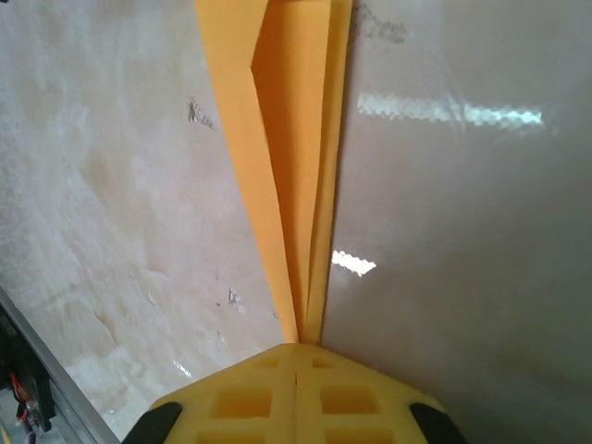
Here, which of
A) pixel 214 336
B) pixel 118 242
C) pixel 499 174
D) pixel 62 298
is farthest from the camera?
pixel 62 298

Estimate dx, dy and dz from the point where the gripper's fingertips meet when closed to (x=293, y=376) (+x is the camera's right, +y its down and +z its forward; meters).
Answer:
(-0.001, -0.005, -0.020)

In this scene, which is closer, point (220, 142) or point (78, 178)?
point (220, 142)

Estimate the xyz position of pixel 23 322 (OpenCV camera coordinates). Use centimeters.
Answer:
(-25.2, 8.9, 33.3)

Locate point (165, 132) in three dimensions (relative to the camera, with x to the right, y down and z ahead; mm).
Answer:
(-40, -29, 111)

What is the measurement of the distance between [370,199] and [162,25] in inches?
3.08

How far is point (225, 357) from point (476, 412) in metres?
0.077

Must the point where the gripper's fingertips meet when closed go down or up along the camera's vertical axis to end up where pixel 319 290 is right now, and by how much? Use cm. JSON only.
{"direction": "up", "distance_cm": 2.1}

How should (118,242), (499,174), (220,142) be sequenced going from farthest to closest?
(118,242) > (220,142) > (499,174)

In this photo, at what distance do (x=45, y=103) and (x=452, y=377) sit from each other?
202 mm

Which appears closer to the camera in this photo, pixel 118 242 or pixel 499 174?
pixel 499 174

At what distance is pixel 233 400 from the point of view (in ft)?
0.232

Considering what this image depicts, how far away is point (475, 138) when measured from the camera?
0.183 feet

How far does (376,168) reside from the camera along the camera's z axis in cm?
6.8

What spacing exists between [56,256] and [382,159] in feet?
0.725

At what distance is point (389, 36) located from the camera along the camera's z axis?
0.199 ft

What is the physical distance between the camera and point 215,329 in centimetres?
11.7

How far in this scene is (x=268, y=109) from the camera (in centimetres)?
7.6

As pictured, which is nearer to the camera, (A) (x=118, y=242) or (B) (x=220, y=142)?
(B) (x=220, y=142)

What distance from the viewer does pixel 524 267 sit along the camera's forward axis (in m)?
0.055

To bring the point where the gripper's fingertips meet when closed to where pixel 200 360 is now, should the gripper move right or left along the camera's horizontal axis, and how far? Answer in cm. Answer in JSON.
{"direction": "left", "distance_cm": 3.5}

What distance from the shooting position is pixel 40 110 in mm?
179

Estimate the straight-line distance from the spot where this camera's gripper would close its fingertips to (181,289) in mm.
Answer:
54

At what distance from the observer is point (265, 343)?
4.00 inches

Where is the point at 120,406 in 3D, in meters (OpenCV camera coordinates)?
(-0.098, 0.101, 0.200)

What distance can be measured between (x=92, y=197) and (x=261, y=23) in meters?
0.125

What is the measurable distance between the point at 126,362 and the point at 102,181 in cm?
9.0
